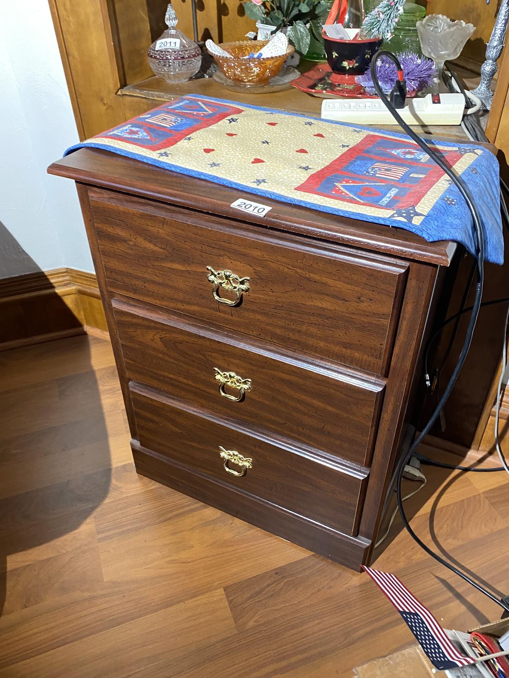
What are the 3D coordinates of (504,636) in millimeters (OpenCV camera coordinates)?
(371, 441, 844)

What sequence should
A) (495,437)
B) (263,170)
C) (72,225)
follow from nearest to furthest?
(263,170)
(495,437)
(72,225)

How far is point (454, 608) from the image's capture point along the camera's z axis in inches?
42.2

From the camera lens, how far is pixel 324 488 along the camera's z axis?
1.01 meters

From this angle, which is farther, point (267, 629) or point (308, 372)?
point (267, 629)

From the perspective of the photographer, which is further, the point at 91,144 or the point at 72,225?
the point at 72,225

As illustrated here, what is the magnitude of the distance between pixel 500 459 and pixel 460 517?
19cm

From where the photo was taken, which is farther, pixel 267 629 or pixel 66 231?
pixel 66 231

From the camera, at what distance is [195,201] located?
774mm

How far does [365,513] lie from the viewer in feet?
3.34

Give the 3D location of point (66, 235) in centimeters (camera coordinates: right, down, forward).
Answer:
(-52, -29, 156)

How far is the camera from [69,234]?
1.56m

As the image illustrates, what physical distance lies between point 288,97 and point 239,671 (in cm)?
106

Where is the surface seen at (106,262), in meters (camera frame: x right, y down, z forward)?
(-0.25, -0.13, 0.96)

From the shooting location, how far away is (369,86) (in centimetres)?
105

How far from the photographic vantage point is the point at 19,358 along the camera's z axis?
5.38 ft

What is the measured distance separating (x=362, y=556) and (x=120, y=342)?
0.61m

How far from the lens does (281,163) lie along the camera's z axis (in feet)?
2.69

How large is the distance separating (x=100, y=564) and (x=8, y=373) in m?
0.69

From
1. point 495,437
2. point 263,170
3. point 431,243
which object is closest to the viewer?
point 431,243

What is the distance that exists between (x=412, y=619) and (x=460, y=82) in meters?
0.93

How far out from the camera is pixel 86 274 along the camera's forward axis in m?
1.61

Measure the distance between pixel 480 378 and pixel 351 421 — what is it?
18.4 inches
